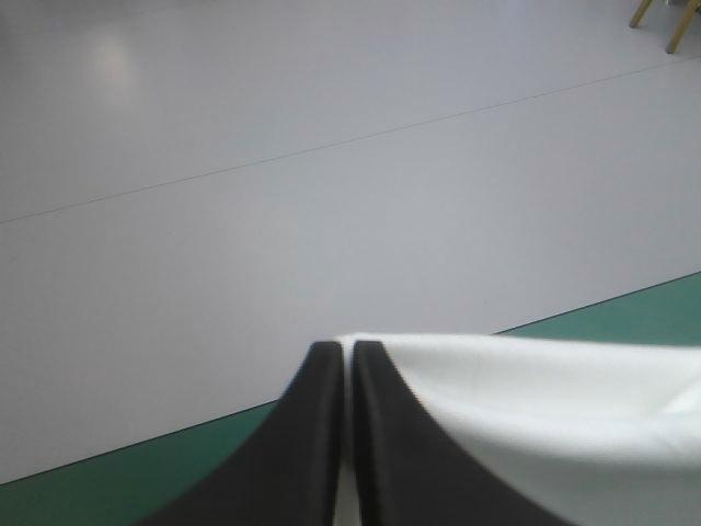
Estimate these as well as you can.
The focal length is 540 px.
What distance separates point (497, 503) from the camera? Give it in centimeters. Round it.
6 centimeters.
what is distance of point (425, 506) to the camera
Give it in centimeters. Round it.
6 centimeters.
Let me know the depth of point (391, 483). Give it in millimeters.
67 millimeters.
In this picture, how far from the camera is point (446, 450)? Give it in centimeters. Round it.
8 centimeters.
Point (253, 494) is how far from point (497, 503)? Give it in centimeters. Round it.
3 centimeters.
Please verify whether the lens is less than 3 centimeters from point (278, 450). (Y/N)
N.
